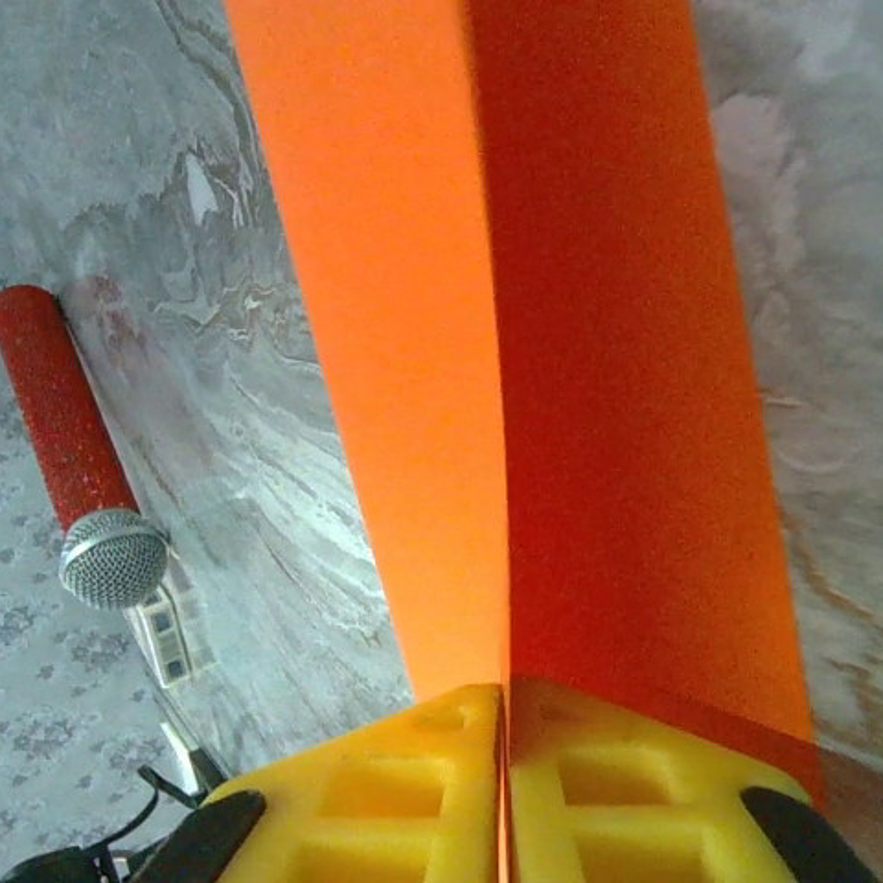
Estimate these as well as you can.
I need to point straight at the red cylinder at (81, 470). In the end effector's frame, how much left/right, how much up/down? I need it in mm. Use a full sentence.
The alignment correction needed for the red cylinder at (81, 470) in the gripper's frame is 225 mm to the left and 107 mm down.
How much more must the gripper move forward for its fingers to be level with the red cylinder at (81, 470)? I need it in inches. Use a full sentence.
The axial distance from the jaws to the red cylinder at (81, 470) is 10.9 in.
